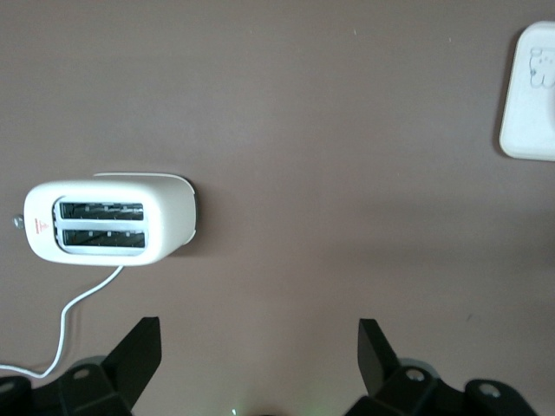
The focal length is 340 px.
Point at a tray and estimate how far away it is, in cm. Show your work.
Position in the image: (531, 96)
Edge pixels: (526, 28), (526, 159)
Apparent size = 159 - 28 = 131 px
Physical size ≈ 21.6 cm
Depth = focal length * physical size / apparent size = 340 * 21.6 / 131 = 56.1 cm
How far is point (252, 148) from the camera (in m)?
0.621
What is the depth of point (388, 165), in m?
0.610
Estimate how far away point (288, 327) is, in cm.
67.1
